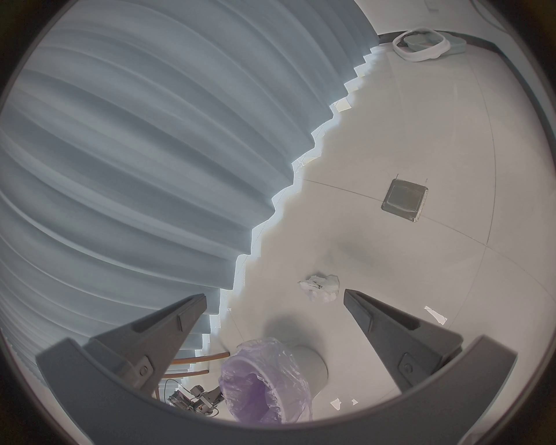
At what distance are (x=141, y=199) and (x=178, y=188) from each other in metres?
0.14

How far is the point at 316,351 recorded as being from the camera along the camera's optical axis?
1.224ft

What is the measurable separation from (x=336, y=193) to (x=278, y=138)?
0.34 metres

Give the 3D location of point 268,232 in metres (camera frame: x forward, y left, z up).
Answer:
(0.722, 0.047, -0.048)

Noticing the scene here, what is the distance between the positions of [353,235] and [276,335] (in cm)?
46.2

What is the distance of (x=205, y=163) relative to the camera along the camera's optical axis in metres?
0.48

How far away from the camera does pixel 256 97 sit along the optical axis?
0.45m

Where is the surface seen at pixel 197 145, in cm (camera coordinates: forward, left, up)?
(45.5, 28.4, 27.5)

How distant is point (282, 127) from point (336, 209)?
40.2 cm

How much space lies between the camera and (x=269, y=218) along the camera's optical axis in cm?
71.5

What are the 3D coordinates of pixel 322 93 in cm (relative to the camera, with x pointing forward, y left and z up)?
(55.4, -21.3, 60.9)

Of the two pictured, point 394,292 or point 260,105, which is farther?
point 260,105

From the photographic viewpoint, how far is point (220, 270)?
27.39 inches

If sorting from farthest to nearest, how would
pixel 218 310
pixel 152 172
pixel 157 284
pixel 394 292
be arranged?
pixel 218 310
pixel 157 284
pixel 152 172
pixel 394 292

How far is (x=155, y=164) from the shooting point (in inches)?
15.20

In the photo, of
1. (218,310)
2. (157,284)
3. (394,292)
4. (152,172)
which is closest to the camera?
(394,292)

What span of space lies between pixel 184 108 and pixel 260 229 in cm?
60.6

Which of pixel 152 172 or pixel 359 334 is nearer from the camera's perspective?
pixel 359 334

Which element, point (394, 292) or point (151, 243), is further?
point (151, 243)

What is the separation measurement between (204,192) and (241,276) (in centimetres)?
46.1

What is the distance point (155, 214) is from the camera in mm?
424

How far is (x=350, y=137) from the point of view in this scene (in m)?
0.56

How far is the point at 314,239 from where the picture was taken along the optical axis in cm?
53.7
